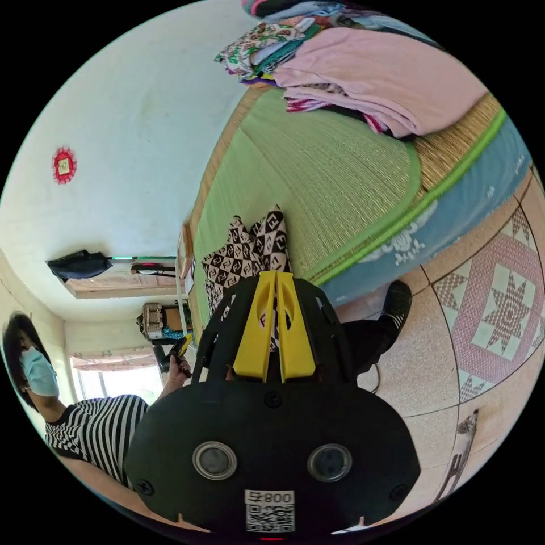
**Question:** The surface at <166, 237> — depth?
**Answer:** Approx. 95.4 centimetres

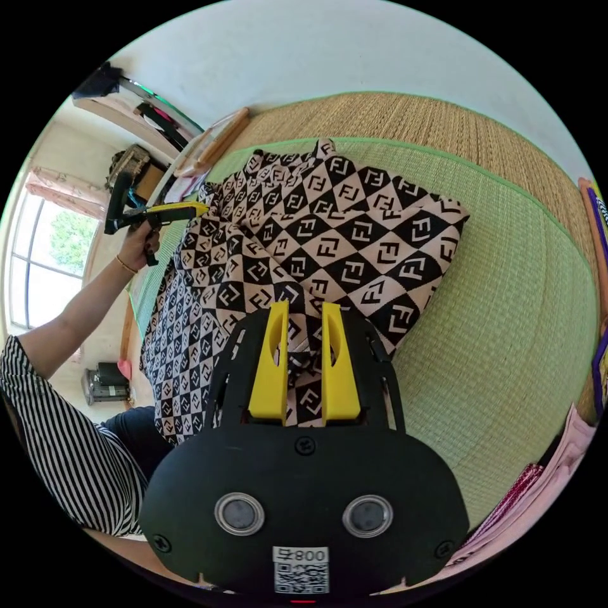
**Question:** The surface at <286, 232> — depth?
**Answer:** Approx. 19.7 centimetres

